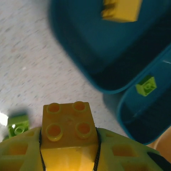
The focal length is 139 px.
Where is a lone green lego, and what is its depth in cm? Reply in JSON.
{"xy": [17, 125], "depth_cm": 21.4}
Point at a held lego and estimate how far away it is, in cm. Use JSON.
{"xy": [67, 124], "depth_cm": 7.5}
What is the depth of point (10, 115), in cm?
22.5
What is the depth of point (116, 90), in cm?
20.0
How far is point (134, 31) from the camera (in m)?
0.252
